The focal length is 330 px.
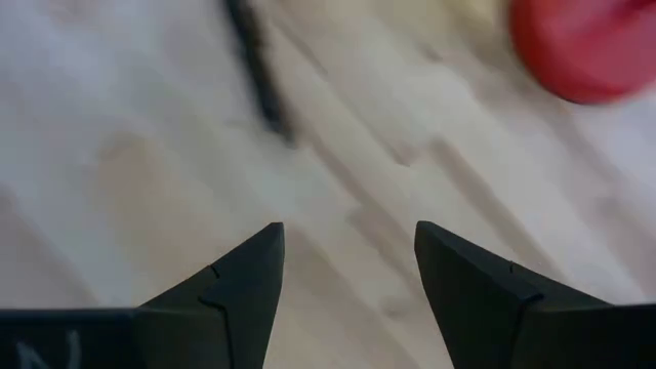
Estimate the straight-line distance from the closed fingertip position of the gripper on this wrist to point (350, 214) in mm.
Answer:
138

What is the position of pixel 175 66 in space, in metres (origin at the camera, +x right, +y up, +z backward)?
(-0.111, 0.088, -0.244)

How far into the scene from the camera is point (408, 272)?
0.247m

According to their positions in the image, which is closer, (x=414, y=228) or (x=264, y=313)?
(x=264, y=313)

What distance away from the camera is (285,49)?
0.256 meters

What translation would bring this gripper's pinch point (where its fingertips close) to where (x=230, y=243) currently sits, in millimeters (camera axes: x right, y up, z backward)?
(-79, -22, -125)

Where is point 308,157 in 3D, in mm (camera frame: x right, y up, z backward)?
(-14, 21, -248)

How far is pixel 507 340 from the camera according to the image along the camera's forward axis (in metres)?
0.062

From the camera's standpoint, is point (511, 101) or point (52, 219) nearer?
point (52, 219)

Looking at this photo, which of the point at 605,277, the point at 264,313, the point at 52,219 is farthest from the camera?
the point at 605,277

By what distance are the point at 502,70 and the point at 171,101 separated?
0.265 m

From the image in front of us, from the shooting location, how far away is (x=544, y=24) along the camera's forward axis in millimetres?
257

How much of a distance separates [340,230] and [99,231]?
166mm

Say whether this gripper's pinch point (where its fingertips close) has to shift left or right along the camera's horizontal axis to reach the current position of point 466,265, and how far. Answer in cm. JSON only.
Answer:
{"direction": "right", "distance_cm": 2.1}

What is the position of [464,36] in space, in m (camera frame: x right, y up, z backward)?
(0.115, 0.124, -0.277)

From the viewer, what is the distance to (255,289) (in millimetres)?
75

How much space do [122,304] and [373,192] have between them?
190 millimetres

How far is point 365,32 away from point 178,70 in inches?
5.77

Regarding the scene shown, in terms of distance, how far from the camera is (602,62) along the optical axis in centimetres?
25.8

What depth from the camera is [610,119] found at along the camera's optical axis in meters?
0.284

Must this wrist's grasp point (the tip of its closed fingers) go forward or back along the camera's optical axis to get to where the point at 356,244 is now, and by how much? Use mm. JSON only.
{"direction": "forward", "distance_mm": 136}

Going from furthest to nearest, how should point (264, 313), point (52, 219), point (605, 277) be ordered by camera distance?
point (605, 277)
point (52, 219)
point (264, 313)

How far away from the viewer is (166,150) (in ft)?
0.776

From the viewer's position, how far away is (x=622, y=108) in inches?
11.31

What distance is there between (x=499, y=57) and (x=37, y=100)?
0.354m

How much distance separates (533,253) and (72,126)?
1.164 ft
